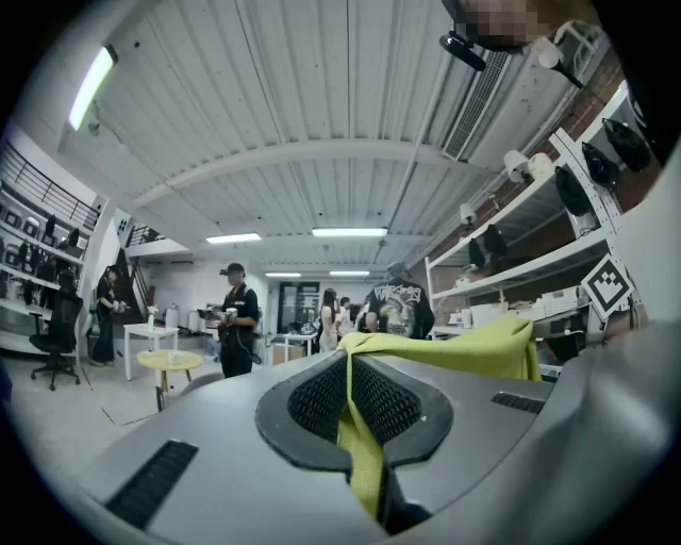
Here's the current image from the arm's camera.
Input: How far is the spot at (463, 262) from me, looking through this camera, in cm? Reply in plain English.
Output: It's 192 cm away.
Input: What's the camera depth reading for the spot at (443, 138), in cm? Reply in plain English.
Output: Around 129 cm.
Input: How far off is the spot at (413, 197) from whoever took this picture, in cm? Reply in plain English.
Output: Approximately 228 cm.
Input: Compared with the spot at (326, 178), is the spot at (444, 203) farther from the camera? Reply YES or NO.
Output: YES
